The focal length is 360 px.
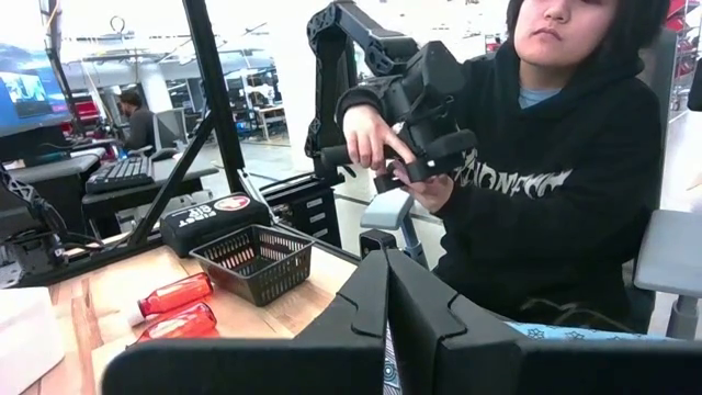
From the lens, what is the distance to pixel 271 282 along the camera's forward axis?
1.477ft

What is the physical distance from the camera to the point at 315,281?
0.487 m

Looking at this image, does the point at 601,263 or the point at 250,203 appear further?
the point at 250,203

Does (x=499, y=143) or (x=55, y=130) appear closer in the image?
(x=499, y=143)

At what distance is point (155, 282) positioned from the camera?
55.5 centimetres

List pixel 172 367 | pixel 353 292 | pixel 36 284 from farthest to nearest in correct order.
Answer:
pixel 36 284
pixel 353 292
pixel 172 367

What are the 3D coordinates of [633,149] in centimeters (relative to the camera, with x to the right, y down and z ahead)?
(36.9, -6.7, 46.4)

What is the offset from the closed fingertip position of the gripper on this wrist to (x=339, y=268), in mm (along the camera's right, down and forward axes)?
(-31, 79, 406)

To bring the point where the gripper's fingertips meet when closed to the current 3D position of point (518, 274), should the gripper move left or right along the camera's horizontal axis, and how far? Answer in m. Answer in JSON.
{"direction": "right", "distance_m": 0.239}

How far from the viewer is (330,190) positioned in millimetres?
965

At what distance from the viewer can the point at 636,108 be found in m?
0.461

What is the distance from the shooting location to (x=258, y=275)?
1.425 ft

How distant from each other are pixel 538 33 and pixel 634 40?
0.386 ft

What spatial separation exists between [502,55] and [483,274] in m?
0.347

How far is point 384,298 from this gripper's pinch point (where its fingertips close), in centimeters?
3.7

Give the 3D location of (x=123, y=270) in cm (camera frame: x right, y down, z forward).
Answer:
(-40.1, 12.1, 61.1)

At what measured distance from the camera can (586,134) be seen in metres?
0.480

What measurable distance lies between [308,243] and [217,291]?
0.144 m

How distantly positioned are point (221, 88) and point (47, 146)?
87.7cm

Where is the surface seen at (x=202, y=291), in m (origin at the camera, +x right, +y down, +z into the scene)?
(-0.208, 0.124, 0.485)

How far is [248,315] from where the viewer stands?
430 millimetres

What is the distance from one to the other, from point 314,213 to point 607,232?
0.644 meters

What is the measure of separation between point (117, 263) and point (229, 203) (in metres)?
0.223

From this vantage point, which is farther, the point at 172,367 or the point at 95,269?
the point at 95,269

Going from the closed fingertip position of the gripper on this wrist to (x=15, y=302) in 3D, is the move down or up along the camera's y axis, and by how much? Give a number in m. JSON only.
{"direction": "down", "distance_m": 0.083}

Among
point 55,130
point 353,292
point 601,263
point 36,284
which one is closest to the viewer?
point 353,292

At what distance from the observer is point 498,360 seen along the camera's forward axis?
0.042 meters
